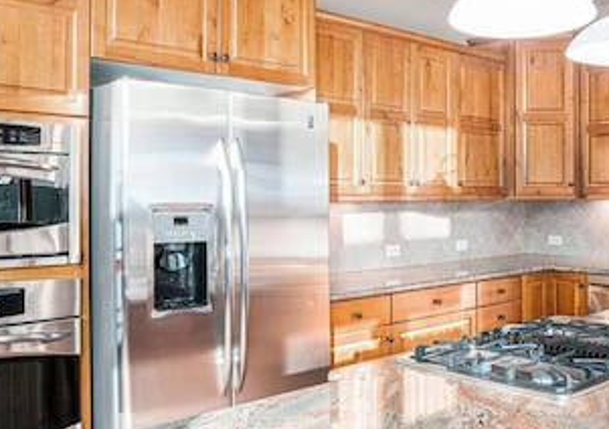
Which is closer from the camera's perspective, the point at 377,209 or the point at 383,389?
the point at 383,389

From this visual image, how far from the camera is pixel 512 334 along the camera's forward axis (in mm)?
2087

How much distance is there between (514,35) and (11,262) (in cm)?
179

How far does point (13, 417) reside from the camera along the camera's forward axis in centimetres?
255

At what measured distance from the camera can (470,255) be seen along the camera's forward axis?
487 centimetres

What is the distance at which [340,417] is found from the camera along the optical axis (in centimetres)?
147

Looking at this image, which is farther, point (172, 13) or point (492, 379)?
point (172, 13)

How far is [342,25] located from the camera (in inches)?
149

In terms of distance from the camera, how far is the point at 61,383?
2.62m

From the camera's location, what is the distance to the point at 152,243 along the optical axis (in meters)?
2.66

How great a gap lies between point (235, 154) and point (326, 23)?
123cm

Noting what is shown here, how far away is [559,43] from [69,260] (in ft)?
11.1

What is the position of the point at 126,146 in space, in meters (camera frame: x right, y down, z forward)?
(-0.61, -0.24, 2.63)

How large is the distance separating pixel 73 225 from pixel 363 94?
1812 mm

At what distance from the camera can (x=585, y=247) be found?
4.84m

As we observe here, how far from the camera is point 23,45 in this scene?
2.58 metres

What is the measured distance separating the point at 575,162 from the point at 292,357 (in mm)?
2533

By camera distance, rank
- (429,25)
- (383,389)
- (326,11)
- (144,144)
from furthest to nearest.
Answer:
(429,25) > (326,11) > (144,144) > (383,389)

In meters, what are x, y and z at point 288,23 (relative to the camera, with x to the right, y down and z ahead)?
(-0.06, -0.86, 3.26)

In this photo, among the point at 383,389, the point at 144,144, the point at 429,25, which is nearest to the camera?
the point at 383,389

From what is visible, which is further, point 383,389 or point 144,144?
point 144,144

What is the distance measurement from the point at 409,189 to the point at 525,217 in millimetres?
1569

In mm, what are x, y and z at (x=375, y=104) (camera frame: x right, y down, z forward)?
(405, -617, 3942)
